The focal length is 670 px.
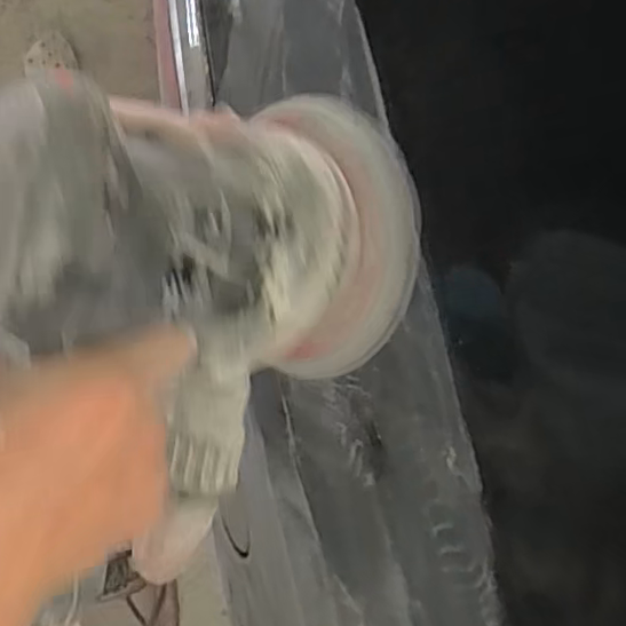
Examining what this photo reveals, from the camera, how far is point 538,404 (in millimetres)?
592

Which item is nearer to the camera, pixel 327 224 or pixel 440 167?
pixel 327 224

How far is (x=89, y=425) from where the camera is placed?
25.0 cm

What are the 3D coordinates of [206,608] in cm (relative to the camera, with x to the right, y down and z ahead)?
(-19.9, 53.1, 129.0)

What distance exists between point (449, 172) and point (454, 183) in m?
0.012

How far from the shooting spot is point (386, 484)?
13.54 inches

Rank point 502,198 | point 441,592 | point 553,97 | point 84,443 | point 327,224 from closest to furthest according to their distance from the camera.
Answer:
1. point 84,443
2. point 327,224
3. point 441,592
4. point 553,97
5. point 502,198

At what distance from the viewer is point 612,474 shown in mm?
569

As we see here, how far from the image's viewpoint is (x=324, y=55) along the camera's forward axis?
0.341m

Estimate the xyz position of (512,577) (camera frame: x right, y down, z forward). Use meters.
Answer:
(0.153, 0.203, 0.572)

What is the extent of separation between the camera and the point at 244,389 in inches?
13.70

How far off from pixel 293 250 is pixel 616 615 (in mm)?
412

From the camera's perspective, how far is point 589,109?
50.4cm

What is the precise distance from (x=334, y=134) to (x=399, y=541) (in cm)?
19.9

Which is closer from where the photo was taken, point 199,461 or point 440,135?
point 199,461

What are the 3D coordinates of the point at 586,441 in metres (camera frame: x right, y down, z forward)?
(0.217, 0.099, 0.579)

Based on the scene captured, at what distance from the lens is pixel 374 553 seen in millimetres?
354

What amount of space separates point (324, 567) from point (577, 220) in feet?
1.126

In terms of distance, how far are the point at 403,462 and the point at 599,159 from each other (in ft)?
1.057

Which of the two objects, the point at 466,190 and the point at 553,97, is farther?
the point at 466,190

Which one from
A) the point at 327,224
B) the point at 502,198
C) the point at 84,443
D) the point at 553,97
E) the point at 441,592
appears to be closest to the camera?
the point at 84,443

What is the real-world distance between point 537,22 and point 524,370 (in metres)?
0.285

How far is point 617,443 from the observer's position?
0.571 m
